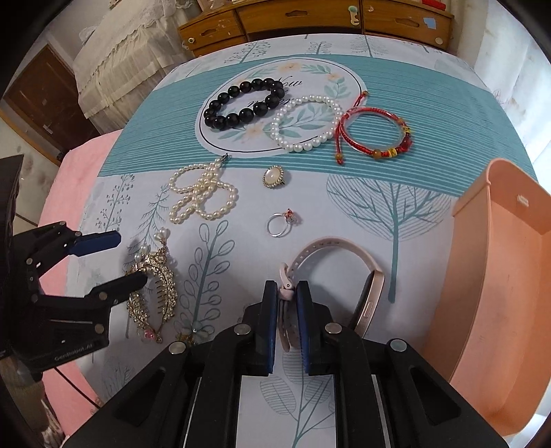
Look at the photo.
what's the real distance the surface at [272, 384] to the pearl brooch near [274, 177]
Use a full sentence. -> The surface at [272, 384] and the pearl brooch near [274, 177] are 14.8 centimeters apart.
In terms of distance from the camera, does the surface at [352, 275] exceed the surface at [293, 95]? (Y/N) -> N
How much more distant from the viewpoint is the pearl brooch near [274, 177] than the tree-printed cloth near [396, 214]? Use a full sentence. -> From the viewpoint, the pearl brooch near [274, 177] is farther than the tree-printed cloth near [396, 214] by approximately 2.5 centimeters.
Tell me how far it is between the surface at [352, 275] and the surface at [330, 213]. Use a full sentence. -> The surface at [352, 275] and the surface at [330, 213] sit about 4.5 centimeters from each other.
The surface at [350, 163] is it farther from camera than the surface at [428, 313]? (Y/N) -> Y
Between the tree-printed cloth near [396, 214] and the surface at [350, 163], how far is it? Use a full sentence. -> The Euclidean distance from the surface at [350, 163] to the tree-printed cloth near [396, 214] measures 5.3 centimeters.
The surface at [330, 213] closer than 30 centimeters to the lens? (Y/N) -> Y
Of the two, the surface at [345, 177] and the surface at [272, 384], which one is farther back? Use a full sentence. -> As for the surface at [345, 177] and the surface at [272, 384], the farther away is the surface at [345, 177].
